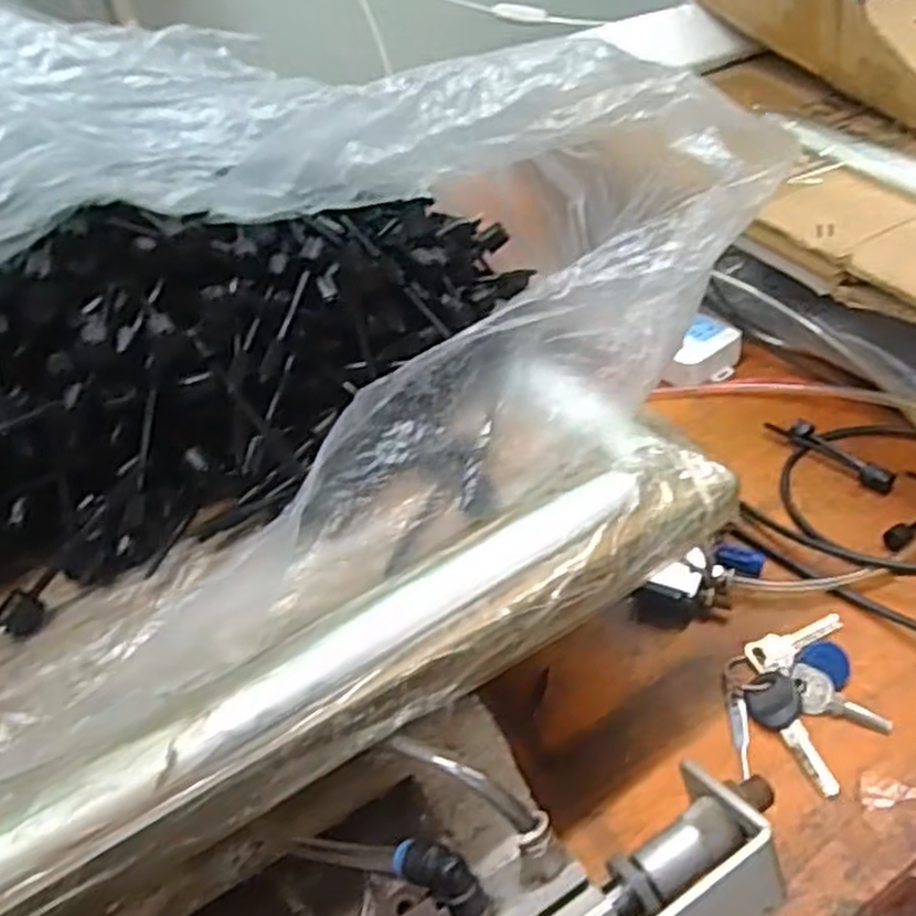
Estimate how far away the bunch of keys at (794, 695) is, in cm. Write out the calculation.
Opposite edges: (830, 614), (830, 799)
Actual size ≈ 9.9 cm
Size in the image = 799 - 614 = 185 px
Focal length ≈ 820 px
Distance = focal length × actual size / size in the image = 820 × 9.9 / 185 = 43.9 cm
